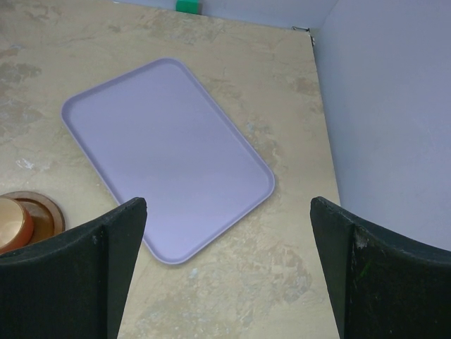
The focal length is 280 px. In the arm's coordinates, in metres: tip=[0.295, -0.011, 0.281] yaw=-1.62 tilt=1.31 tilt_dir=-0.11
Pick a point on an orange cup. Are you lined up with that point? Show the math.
Orange cup: pixel (16, 222)
Spot straight below the gripper: (193, 258)
Gap right in the picture ≈ -0.205 m
Gap up in the picture ≈ 0.029 m
Picture right, in the arm's axes = (cos(yaw), sin(yaw)) = (cos(-1.62), sin(-1.62)) = (-0.049, -0.999)
Picture up, in the arm's axes = (-sin(yaw), cos(yaw)) = (0.999, -0.049)
Move = gap right × picture right + gap up × picture up = -0.205 × (-0.049, -0.999) + 0.029 × (0.999, -0.049) = (0.039, 0.203) m
New position = tip + move = (0.295, -0.011) + (0.039, 0.203) = (0.334, 0.192) m
Length of the move = √(0.039² + 0.203²) = 0.207 m
Lined up (within 0.02 m)? 0.207 ≥ 0.02, so no
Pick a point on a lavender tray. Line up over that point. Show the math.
Lavender tray: pixel (160, 143)
Spot straight below the gripper: (193, 258)
Gap right in the picture ≈ -0.061 m
Gap up in the picture ≈ 0.174 m
Picture right, in the arm's axes = (cos(yaw), sin(yaw)) = (cos(-1.62), sin(-1.62)) = (-0.049, -0.999)
Picture up, in the arm's axes = (-sin(yaw), cos(yaw)) = (0.999, -0.049)
Move = gap right × picture right + gap up × picture up = -0.061 × (-0.049, -0.999) + 0.174 × (0.999, -0.049) = (0.177, 0.052) m
New position = tip + move = (0.295, -0.011) + (0.177, 0.052) = (0.472, 0.041) m
Length of the move = √(0.177² + 0.052²) = 0.184 m
Lined up already (within 0.02 m)? 0.184 ≥ 0.02, so no
